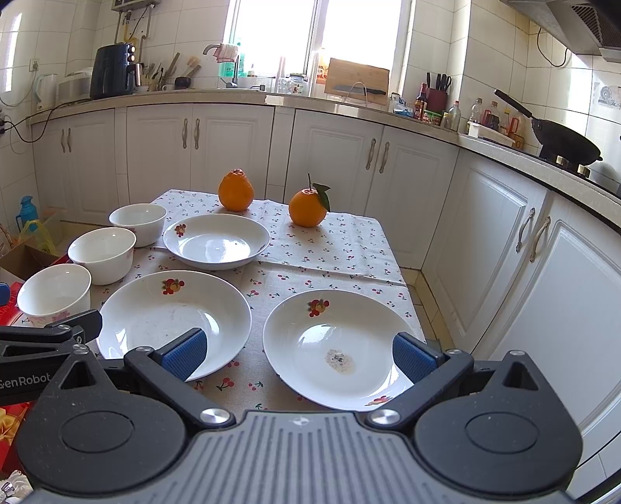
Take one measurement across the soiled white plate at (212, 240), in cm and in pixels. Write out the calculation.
Real size ≈ 17.6 cm
Edge pixels: (163, 241), (269, 241)
Size in pixels = 269 - 163 = 106 px
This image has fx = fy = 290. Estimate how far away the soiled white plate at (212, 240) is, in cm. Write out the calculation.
Depth = focal length * real size / size in pixels = 290 * 17.6 / 106 = 48.2 cm
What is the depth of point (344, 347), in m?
0.331
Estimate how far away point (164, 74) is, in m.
1.337
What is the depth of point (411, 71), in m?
1.322
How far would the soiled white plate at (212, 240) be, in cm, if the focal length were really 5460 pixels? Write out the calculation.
Depth = focal length * real size / size in pixels = 5460 * 17.6 / 106 = 906.6 cm
